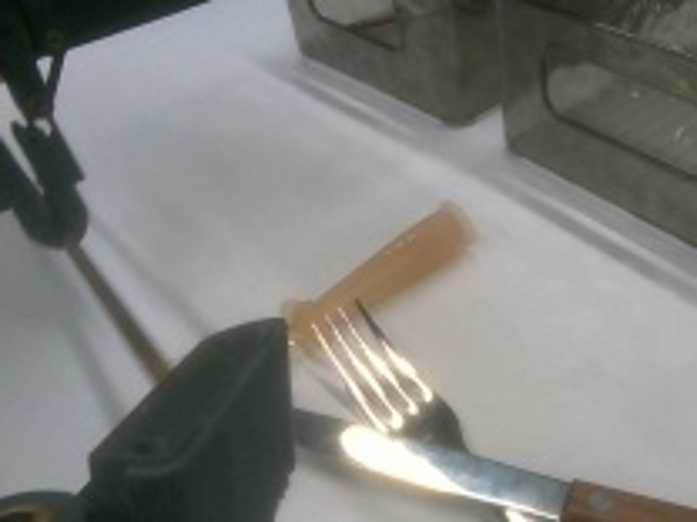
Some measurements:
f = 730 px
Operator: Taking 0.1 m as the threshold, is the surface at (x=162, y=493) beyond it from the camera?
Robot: no
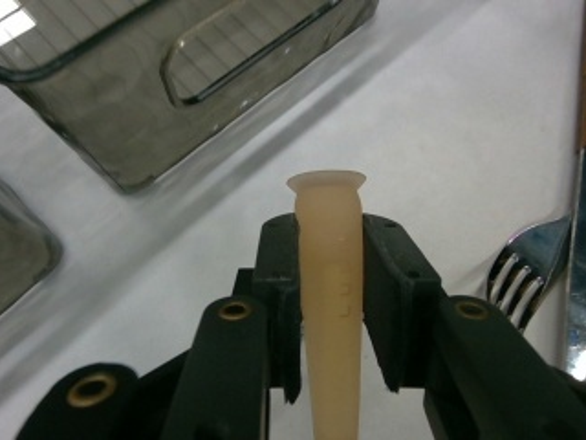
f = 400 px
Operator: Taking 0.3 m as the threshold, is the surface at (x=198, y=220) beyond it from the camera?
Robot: no
